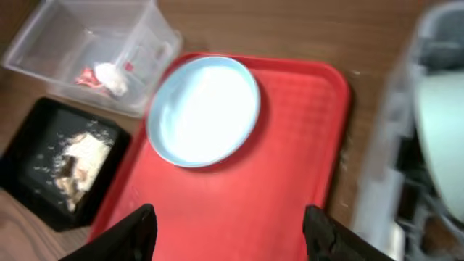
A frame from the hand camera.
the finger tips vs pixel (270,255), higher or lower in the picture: Higher.
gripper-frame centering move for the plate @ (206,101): Left: 1.5 inches; down: 1.8 inches.
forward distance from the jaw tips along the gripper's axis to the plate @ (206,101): 11.6 inches.
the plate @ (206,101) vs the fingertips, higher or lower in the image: Higher.
